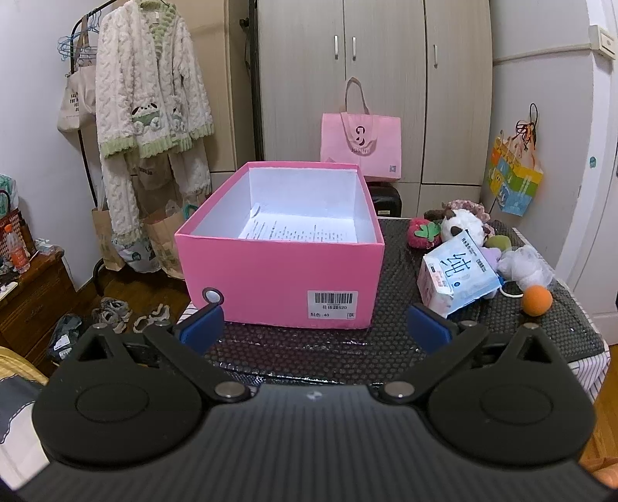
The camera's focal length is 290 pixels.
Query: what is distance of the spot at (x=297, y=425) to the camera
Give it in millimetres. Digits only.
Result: 49
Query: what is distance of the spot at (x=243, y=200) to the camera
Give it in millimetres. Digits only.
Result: 499
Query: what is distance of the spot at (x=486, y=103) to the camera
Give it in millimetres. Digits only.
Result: 1049
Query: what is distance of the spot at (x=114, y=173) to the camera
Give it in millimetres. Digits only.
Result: 815
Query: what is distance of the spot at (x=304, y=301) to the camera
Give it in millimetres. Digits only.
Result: 288
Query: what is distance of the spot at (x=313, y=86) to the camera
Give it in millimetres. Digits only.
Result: 1062
